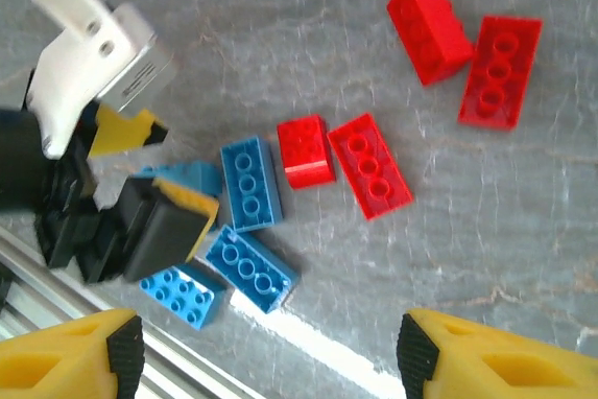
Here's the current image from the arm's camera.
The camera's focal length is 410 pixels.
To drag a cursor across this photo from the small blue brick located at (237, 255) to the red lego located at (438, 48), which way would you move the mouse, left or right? right
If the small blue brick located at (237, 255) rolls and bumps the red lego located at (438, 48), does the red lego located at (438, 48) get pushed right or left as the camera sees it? right
